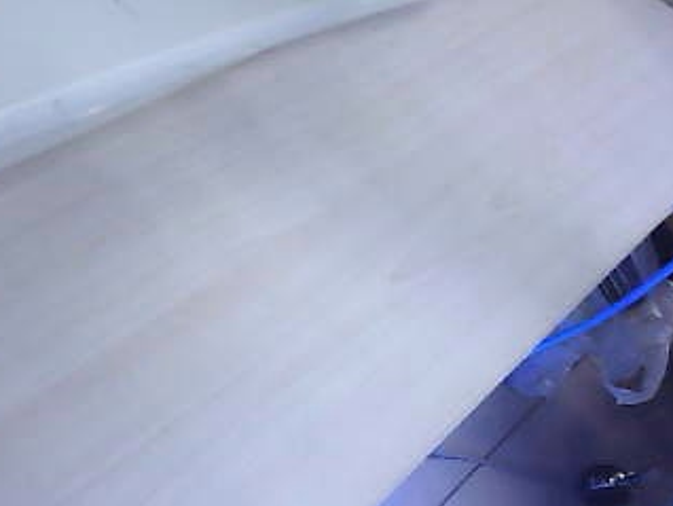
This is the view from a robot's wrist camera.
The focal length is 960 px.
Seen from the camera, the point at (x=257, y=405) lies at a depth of 13in.
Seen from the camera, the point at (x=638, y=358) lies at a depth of 53in.
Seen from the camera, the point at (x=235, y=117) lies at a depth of 15in.
